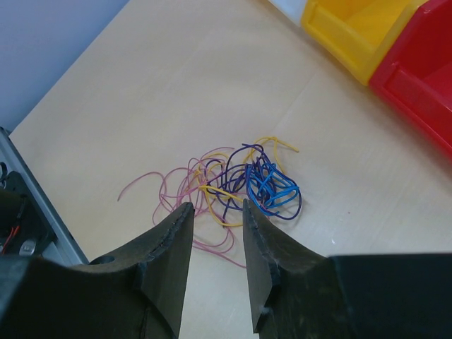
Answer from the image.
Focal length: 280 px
From fingertips to the yellow bin seen at (x=372, y=25), what's the distance? Give it in metres. Roughly is fine. Leave out the unit.
0.29

How far do the fingertips need to slide left or right to match up with the red bin seen at (x=412, y=79)? Give it in metres. Roughly is fine. Leave out the unit. Count right as positive.
0.15

Along the direction of approach, how far does the red bin seen at (x=412, y=79) lie ahead of the tips? Give it in metres. Roughly is fine. Leave out the unit.
0.11

